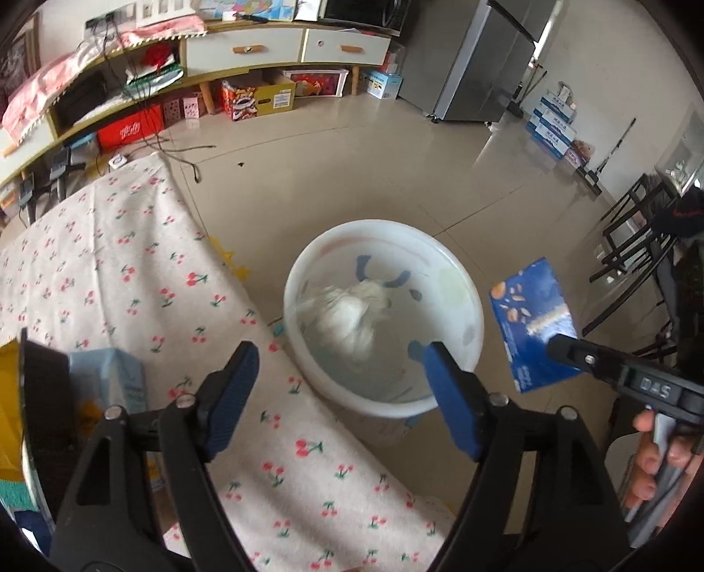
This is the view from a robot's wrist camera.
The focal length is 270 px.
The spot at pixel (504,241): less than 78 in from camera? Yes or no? Yes.
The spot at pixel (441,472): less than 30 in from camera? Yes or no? Yes.
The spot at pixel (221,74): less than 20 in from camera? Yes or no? No.
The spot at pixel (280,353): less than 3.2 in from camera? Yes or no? No.
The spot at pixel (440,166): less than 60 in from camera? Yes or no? Yes.
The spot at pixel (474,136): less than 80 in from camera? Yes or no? Yes.
